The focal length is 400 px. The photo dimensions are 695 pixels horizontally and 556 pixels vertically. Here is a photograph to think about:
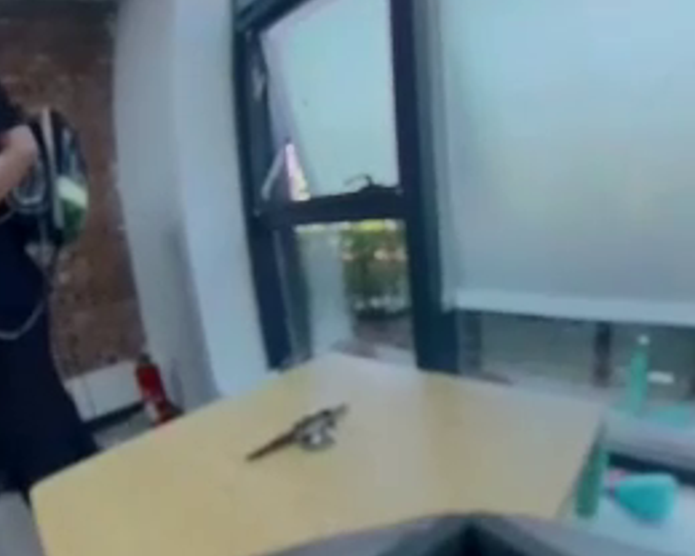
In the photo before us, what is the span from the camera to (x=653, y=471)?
27.52 inches

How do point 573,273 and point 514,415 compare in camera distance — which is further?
point 573,273

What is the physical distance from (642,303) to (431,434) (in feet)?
2.010

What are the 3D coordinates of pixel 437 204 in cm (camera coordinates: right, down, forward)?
(24.0, -20.6, 109.1)

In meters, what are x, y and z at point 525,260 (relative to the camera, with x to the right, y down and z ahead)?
(0.451, -0.051, 0.967)

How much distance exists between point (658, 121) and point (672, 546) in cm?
89.3

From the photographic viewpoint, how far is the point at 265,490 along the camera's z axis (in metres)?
0.460

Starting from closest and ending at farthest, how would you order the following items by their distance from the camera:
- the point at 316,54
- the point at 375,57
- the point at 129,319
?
the point at 375,57, the point at 316,54, the point at 129,319

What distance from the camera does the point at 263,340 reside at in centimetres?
188.8

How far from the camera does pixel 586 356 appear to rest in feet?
2.950

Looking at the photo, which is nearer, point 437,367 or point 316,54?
point 437,367

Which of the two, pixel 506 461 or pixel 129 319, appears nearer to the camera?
pixel 506 461

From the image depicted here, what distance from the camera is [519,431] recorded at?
1.548 ft

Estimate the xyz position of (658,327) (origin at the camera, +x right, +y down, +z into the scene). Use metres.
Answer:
(0.707, 0.107, 0.740)

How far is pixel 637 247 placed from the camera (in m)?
0.739

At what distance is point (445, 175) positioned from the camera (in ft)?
3.610

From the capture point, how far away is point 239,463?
529mm

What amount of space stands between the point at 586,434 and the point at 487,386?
0.692ft

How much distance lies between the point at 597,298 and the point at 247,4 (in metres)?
1.832

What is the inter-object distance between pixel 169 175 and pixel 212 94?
1.226ft

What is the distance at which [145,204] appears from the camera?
2074mm

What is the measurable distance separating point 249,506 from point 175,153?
5.060 feet

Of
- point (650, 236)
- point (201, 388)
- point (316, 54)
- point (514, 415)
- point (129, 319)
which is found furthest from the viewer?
point (129, 319)
